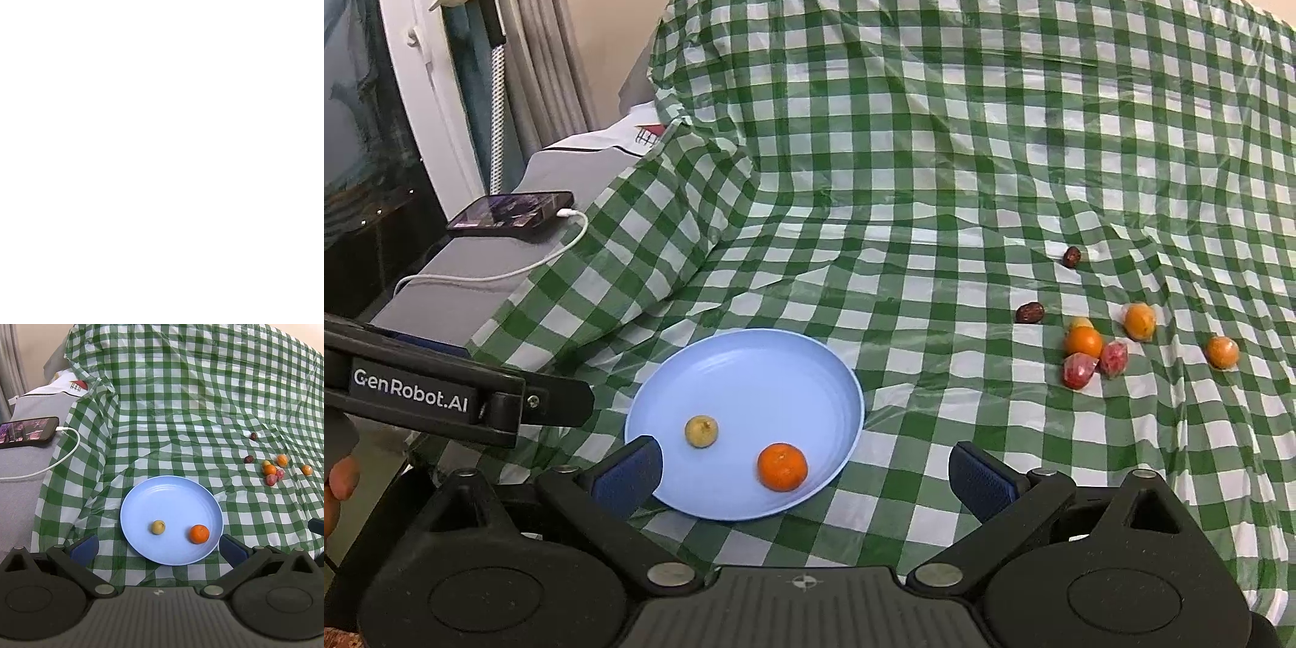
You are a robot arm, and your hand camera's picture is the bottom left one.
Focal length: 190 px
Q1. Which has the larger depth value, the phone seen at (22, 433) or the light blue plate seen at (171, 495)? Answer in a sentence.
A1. Between the light blue plate seen at (171, 495) and the phone seen at (22, 433), the one that lies farther from the camera is the light blue plate.

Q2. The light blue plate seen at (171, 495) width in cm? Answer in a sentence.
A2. The estimated width of the light blue plate seen at (171, 495) is 19.6 cm.

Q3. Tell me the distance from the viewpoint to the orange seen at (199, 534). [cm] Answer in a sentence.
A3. The estimated depth of the orange seen at (199, 534) from the camera is 32.2 cm.

